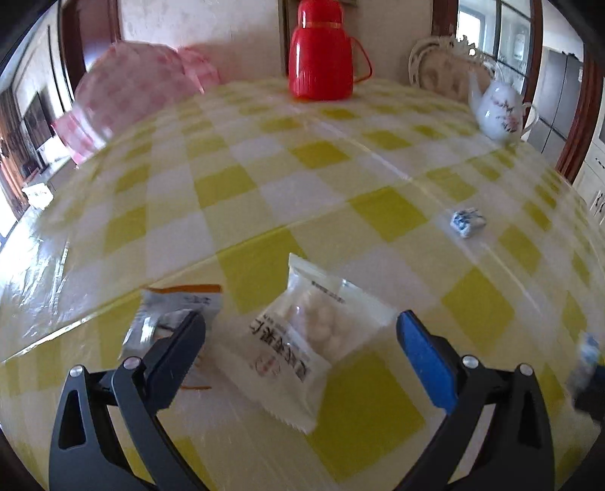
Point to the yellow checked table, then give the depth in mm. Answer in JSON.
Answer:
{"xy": [265, 181], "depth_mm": 214}

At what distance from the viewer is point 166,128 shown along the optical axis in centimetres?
36.3

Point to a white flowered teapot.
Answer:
(499, 110)

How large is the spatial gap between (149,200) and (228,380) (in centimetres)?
20.1

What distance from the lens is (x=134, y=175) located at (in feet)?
0.816

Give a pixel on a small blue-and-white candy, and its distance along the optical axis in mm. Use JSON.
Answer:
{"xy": [467, 223], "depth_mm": 157}

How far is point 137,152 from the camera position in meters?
0.300

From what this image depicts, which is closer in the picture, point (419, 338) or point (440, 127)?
point (419, 338)

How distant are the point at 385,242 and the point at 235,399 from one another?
0.462 feet

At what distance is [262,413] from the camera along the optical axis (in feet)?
0.308

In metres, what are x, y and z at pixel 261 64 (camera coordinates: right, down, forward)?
(-0.187, -0.848, 0.811)

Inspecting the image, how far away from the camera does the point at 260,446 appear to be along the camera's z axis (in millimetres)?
82

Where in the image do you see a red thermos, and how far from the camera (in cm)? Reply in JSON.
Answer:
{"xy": [321, 57], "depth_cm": 33.1}

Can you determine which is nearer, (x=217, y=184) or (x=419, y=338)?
(x=419, y=338)

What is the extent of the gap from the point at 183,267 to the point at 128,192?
166 millimetres

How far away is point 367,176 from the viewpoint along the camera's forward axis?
0.714 feet

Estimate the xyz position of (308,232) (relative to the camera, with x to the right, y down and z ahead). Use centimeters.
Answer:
(0.5, -1.2, 17.0)

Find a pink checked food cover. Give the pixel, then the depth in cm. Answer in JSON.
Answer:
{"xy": [132, 98], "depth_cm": 57.8}

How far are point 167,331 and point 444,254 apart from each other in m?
0.187

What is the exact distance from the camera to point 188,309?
0.353 feet

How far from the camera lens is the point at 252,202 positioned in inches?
7.65
